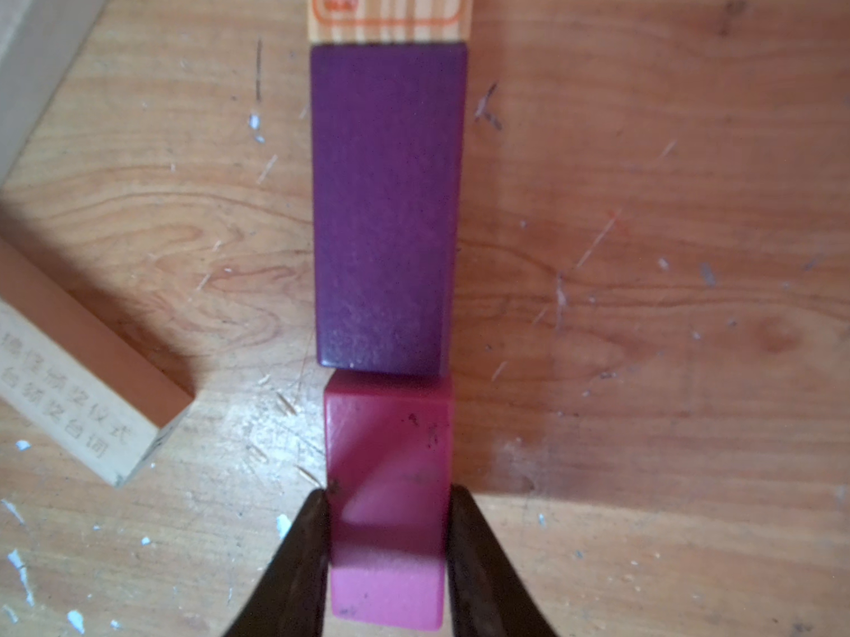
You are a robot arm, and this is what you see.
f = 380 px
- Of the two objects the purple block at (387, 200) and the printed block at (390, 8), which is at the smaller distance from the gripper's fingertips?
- the purple block
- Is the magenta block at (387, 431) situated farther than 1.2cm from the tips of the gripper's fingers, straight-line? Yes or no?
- yes
